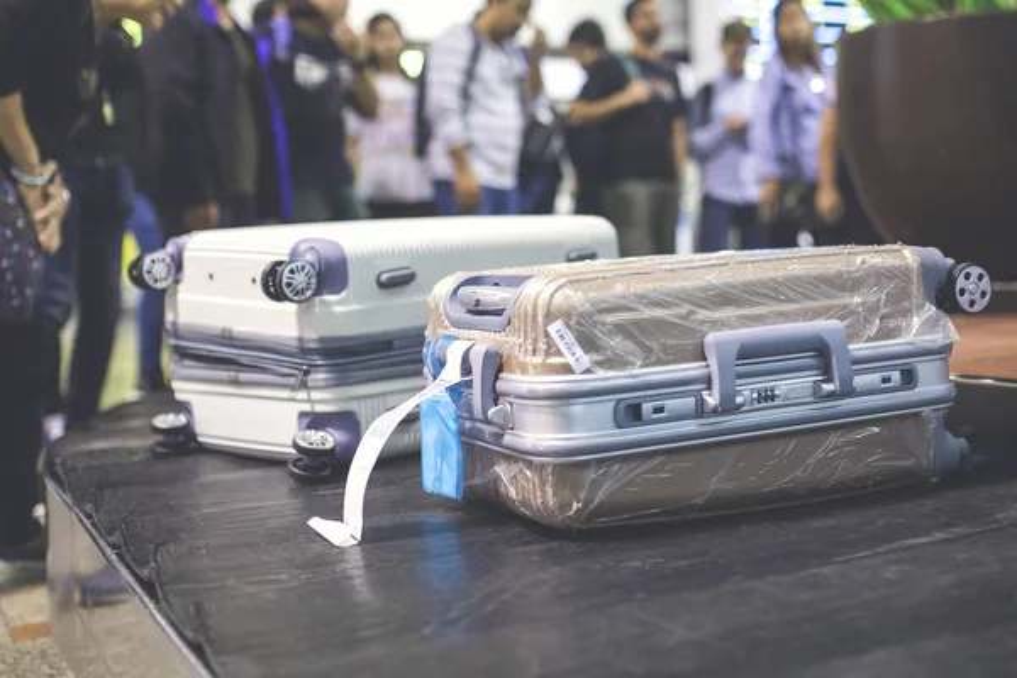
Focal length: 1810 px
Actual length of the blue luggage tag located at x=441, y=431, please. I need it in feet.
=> ~0.6 ft
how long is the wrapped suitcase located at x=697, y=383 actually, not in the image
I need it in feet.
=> ~1.9 ft
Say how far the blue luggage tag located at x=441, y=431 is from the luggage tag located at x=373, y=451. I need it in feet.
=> ~0.3 ft
